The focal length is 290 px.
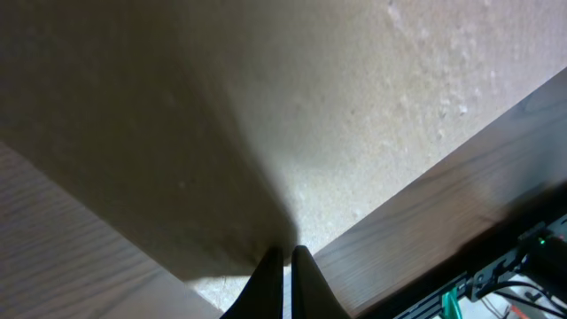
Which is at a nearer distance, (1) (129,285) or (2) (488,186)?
(1) (129,285)

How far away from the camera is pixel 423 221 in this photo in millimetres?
300

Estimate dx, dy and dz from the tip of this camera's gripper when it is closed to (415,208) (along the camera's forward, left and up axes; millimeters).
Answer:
(190, -131, -14)

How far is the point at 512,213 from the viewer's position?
14.48 inches

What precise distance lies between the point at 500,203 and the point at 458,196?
8.8 centimetres

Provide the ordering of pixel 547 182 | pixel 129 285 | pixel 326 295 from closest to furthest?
pixel 326 295, pixel 129 285, pixel 547 182

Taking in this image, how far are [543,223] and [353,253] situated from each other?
269mm

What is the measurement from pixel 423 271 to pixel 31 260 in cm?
36.9

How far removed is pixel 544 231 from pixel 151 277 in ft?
1.44

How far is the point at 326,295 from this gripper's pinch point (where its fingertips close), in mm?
35

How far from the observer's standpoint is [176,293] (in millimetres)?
218

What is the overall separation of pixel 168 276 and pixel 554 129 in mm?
421

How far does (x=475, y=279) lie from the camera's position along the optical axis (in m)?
0.34

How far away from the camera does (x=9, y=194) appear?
0.15m

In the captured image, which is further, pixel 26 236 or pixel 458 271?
pixel 458 271

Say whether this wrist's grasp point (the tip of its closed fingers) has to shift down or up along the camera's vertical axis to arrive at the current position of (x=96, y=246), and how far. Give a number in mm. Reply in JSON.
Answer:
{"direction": "down", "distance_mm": 20}

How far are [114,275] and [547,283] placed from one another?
0.46 metres

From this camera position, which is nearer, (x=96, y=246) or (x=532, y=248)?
(x=96, y=246)

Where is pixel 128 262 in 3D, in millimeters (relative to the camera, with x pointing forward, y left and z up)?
(192, 105, -69)

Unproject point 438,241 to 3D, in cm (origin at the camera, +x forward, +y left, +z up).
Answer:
(32.8, -17.6, -9.3)

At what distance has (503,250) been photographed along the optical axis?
0.34 metres

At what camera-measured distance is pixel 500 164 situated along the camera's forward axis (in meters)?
0.31

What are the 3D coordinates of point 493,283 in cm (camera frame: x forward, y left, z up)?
(35.6, -26.1, -15.4)

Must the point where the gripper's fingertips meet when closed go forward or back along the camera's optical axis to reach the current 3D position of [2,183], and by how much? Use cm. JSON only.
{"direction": "forward", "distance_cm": 5.0}

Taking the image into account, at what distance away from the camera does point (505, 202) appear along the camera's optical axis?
1.147 feet

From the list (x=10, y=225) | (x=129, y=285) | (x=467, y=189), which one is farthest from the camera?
(x=467, y=189)

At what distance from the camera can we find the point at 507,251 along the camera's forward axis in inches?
13.38
